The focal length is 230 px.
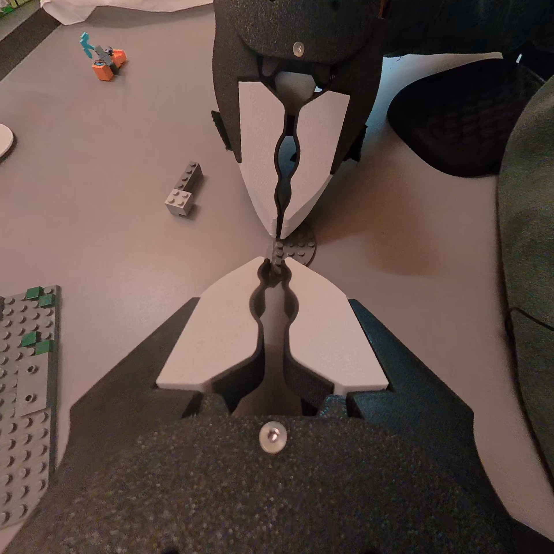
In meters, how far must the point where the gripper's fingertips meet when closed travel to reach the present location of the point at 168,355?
0.087

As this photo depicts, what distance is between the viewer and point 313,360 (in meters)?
0.070

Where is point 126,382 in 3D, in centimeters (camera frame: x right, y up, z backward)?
(-4.1, -2.8, -6.2)

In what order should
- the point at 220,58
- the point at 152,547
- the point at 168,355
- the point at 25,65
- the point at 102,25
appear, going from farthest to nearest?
1. the point at 102,25
2. the point at 25,65
3. the point at 220,58
4. the point at 168,355
5. the point at 152,547

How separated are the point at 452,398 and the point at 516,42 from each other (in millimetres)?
343

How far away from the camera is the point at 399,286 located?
17.5 centimetres

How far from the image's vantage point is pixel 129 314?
0.530 ft

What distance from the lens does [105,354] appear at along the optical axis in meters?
0.151

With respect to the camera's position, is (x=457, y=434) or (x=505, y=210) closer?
(x=457, y=434)

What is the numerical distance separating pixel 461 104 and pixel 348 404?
1.019 feet

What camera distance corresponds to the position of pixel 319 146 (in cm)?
14.1

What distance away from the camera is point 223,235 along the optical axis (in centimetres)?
18.8

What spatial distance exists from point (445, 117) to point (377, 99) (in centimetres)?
7.6

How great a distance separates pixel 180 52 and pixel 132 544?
41.3 cm

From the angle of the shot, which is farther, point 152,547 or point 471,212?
point 471,212

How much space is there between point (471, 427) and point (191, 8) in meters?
0.550

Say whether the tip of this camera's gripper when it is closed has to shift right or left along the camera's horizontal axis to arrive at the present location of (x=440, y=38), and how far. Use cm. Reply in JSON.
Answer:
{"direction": "right", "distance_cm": 14.1}

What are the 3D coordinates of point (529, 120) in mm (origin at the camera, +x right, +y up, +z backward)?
(194, 120, -179)

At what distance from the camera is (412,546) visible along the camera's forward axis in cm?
3.7

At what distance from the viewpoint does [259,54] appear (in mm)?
120

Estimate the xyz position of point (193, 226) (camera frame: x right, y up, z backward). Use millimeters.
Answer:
(-69, 41, -190)

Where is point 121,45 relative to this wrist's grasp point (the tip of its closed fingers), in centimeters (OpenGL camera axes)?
(-19.0, 27.6, -14.2)

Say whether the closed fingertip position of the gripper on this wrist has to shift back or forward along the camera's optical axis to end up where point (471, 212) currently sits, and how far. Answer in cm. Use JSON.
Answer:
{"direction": "forward", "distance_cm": 6.0}

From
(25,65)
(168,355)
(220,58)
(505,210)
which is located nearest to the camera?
(168,355)

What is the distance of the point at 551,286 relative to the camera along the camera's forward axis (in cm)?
12.9

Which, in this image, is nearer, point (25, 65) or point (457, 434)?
point (457, 434)

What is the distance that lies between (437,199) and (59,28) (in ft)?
1.631
